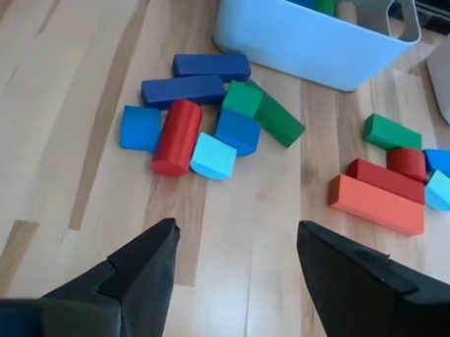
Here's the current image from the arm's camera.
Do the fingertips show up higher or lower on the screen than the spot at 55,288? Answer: The fingertips are higher in the image.
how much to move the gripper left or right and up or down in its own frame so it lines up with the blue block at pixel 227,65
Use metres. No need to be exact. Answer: It's 0.01 m to the right and 0.05 m up.
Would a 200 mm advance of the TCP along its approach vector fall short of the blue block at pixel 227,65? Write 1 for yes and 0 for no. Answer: 1
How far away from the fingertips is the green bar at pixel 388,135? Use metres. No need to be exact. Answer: 0.30 m.
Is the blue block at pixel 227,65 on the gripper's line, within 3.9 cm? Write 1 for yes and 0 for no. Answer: 0
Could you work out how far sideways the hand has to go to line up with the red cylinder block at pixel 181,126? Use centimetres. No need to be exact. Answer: 3 cm to the left or so.
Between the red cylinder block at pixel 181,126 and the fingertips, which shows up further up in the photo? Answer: In the photo, the red cylinder block at pixel 181,126 appears further up.
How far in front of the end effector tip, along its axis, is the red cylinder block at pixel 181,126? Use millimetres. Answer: Still 164 mm.
